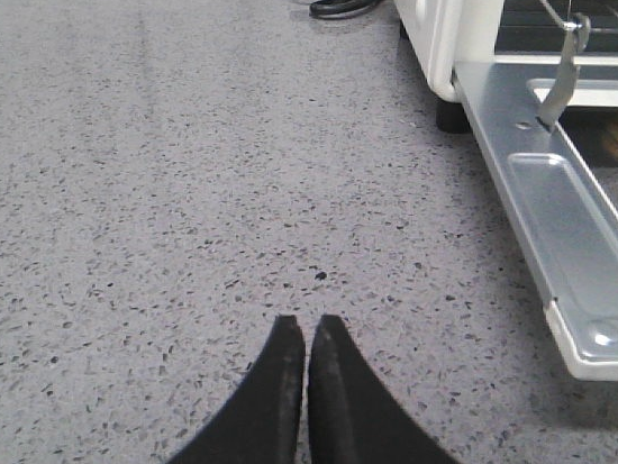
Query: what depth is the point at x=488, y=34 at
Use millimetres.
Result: 236 mm.
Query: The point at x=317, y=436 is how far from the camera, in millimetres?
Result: 95 mm.
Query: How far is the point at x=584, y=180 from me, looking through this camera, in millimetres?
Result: 174 mm.
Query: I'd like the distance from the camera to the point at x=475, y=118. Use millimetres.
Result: 207 mm.
